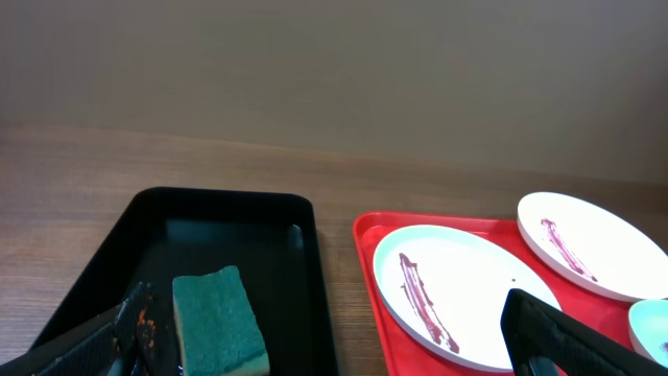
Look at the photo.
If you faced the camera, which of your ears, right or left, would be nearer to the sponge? Right.
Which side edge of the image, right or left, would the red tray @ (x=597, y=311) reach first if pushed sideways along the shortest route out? Right.
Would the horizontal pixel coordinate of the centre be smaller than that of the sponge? No.
